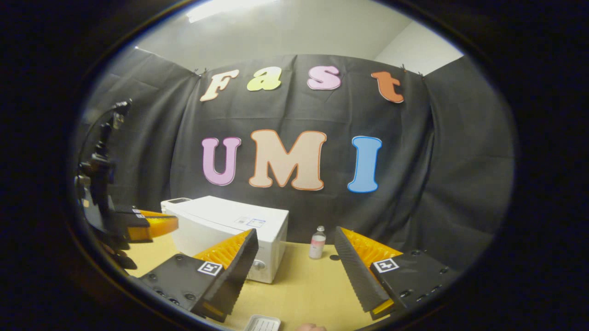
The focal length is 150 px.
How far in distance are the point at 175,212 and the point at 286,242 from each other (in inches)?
22.42

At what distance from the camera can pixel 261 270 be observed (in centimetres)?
34.2

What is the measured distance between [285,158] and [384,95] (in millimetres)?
692

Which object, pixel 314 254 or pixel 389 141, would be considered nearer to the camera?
pixel 314 254

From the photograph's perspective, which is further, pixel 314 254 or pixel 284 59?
pixel 284 59

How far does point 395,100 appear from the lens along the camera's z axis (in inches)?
24.42

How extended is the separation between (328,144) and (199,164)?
76.8cm

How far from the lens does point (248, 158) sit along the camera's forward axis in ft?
2.490

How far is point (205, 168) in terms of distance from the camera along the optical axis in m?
0.767

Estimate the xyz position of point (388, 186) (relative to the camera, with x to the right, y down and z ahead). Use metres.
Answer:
(0.477, 0.106, 0.651)

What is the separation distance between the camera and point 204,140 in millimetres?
776

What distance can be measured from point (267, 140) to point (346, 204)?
55.0 cm

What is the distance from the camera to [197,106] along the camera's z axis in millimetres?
815

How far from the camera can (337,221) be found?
699 millimetres

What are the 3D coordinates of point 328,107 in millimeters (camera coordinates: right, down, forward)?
(169, -357, 691)

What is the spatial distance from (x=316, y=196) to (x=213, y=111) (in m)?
0.866

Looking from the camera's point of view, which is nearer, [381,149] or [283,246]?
[283,246]

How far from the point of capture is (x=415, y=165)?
0.617 m

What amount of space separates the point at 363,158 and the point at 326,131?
235mm

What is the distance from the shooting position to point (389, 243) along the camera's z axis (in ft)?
2.164

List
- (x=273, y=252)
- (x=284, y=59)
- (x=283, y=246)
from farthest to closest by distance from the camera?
(x=284, y=59), (x=283, y=246), (x=273, y=252)

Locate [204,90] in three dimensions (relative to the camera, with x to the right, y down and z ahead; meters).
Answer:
(-0.700, -0.675, 0.815)

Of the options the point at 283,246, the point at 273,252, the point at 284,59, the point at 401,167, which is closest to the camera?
the point at 273,252
